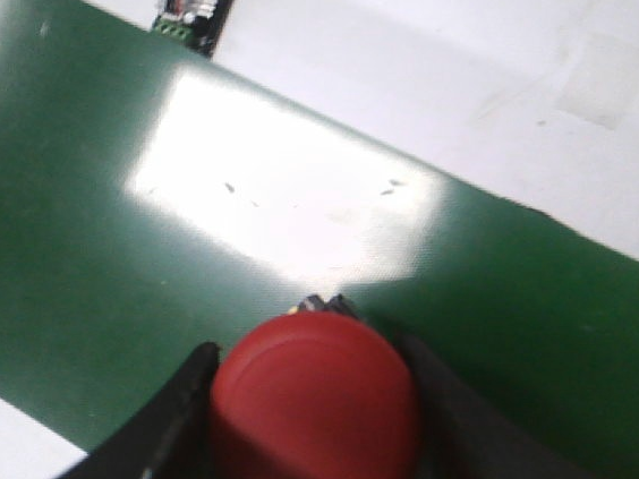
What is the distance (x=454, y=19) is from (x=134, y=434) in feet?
0.842

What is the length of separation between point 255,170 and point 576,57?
0.551 feet

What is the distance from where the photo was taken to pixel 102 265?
0.687 ft

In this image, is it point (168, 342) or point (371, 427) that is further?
point (168, 342)

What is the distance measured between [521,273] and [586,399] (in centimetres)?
4.4

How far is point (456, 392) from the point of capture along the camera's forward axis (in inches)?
3.56

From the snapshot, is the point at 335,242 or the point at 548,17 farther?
the point at 548,17

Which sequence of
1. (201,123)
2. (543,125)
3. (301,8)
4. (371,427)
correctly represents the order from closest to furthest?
(371,427)
(201,123)
(543,125)
(301,8)

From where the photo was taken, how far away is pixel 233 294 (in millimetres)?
203

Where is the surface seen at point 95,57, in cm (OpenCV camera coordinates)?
(-8.9, -7.2, 21.9)

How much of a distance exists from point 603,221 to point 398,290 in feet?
0.394

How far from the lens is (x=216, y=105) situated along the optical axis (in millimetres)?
211

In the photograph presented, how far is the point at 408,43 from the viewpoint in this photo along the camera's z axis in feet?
0.909

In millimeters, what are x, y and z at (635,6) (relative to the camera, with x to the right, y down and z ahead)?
(148, -110, 268)

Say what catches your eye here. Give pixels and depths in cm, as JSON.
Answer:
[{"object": "red button", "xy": [314, 416], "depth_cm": 8.9}]

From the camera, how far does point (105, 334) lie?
0.678 ft

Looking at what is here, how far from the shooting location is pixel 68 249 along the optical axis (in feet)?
0.695

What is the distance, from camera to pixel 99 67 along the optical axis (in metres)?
0.218
